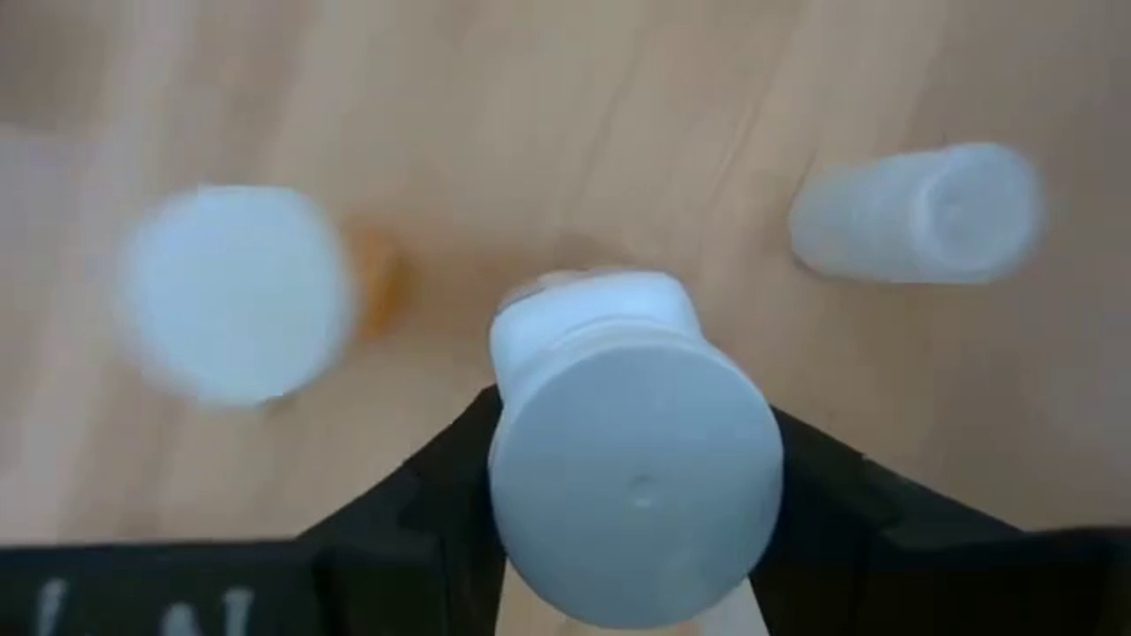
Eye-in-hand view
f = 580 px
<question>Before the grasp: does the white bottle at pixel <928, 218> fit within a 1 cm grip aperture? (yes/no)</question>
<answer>no</answer>
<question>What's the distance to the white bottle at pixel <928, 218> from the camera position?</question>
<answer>~12.8 cm</answer>
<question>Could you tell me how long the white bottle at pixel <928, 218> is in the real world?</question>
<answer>~6.4 cm</answer>
